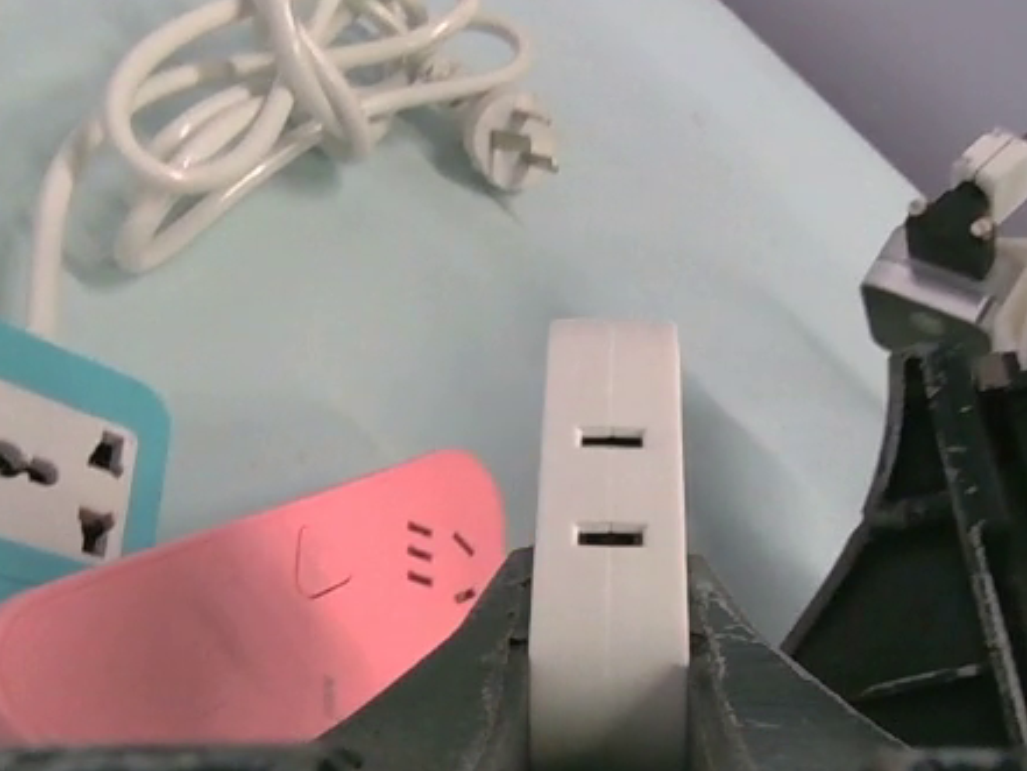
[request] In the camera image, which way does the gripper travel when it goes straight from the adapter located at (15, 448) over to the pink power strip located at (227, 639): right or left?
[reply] Right.
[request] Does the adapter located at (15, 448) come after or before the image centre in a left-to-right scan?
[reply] Before.
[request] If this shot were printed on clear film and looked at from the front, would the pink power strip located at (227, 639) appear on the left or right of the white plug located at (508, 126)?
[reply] Left.
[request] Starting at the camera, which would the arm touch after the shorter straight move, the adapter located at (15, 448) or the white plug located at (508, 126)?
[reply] The adapter.
